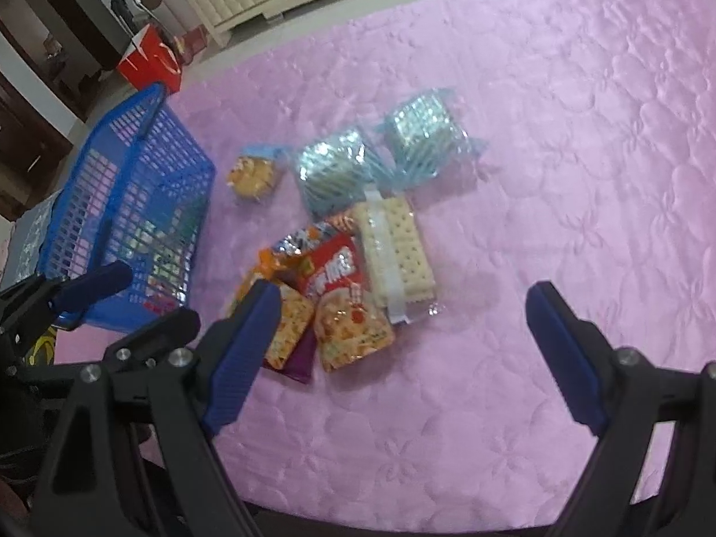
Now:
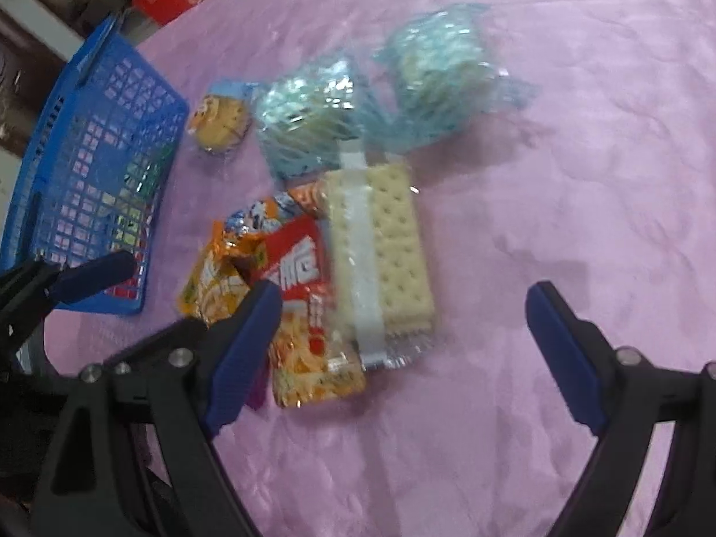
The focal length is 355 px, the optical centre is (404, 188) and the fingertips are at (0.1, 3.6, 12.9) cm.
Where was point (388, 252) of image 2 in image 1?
[401, 250]
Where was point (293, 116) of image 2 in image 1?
[326, 169]
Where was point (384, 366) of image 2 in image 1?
[406, 323]
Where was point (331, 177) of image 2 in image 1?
[359, 207]
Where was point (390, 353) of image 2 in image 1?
[408, 315]
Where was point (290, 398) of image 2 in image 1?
[338, 359]
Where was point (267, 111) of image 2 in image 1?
[304, 167]
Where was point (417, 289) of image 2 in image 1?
[423, 272]
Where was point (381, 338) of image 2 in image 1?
[403, 304]
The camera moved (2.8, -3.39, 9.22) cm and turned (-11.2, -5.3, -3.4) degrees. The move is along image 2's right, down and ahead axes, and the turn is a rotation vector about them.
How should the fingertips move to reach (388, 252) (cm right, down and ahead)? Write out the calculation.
In image 1: (401, 250)
Lens distortion: small
Corrected for the turn = (401, 250) rotated by (11.2, 5.3, 3.4) degrees = (432, 181)
Parallax in y = 181 − 252 = -71 px
Pixels from centre = 181 − 188 = -7 px
Depth = (focal length × move down − pixels from centre × move ahead) ÷ parallax = (355 × (-3.39) − (-7) × 9.22) ÷ (-71) = (-1203.45 − (-64.54)) ÷ (-71) = -1138.91 ÷ (-71) = 16.0 cm
Right of the camera = (x − centre x) × depth ÷ focal length = (388 − 404) × 16.0 ÷ 355 = -0.7 cm
Down from the camera = (y − centre y) × depth ÷ focal length = (252 − 188) × 16.0 ÷ 355 = 2.9 cm
Offset = (right, down, depth) − fingertips = (-0.7, 2.9, 16.0) − (0.1, 3.6, 12.9) = (-0.8, -0.7, 3.1) cm
Between the fingers? no
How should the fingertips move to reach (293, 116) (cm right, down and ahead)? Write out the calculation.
In image 1: (326, 169)
Lens distortion: small
Corrected for the turn = (326, 169) rotated by (11.2, 5.3, 3.4) degrees = (361, 95)
Parallax in x = 361 − 293 = 68 px
Pixels from centre = 361 − 404 = -43 px
Depth = (focal length × move right − pixels from centre × move ahead) ÷ parallax = (355 × 2.8 − (-43) × 9.22) ÷ 68 = (994 − (-396.46)) ÷ 68 = 1390.46 ÷ 68 = 20.4 cm
Right of the camera ≈ -6.7 cm
Down from the camera ≈ -4.4 cm
Offset = (right, down, depth) − fingertips = (-6.7, -4.4, 20.4) − (0.1, 3.6, 12.9) = (-6.8, -8.0, 7.5) cm
Between the fingers? no
